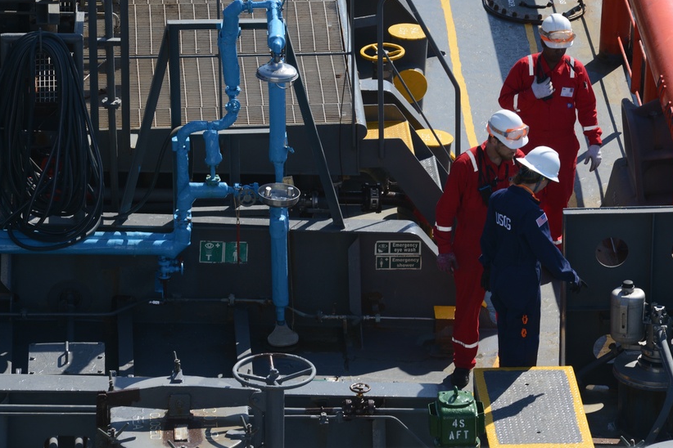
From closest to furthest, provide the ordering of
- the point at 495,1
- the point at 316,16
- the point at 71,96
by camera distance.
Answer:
the point at 71,96, the point at 316,16, the point at 495,1

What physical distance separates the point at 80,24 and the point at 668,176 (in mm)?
4429

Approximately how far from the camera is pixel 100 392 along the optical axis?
41.5 feet

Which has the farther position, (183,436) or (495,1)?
(495,1)

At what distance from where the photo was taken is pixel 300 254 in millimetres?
16342

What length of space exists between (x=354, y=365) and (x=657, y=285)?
2.29 metres

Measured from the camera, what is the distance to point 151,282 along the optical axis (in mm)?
16322

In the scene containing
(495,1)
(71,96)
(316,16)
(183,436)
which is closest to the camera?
(183,436)

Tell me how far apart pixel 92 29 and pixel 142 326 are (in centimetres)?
205

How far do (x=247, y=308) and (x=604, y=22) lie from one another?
6.48 meters

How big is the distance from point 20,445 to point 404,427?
6.50 feet

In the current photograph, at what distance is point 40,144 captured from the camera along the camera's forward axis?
16.8 m

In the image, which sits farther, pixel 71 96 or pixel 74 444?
pixel 71 96

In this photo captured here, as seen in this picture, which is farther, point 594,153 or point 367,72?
point 367,72

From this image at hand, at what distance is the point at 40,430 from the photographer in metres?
13.0

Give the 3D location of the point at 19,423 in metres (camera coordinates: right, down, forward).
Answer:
(-1.62, 1.02, 12.94)

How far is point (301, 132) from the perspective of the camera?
17097 mm

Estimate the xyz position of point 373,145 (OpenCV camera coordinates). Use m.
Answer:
(0.25, -0.54, 17.29)

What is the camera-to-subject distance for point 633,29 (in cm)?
2074

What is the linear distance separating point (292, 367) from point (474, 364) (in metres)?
1.13

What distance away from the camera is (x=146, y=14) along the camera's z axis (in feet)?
61.0

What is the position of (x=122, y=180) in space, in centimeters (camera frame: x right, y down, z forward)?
(-148, -30, 1747)

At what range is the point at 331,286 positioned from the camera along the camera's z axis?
16.5 meters
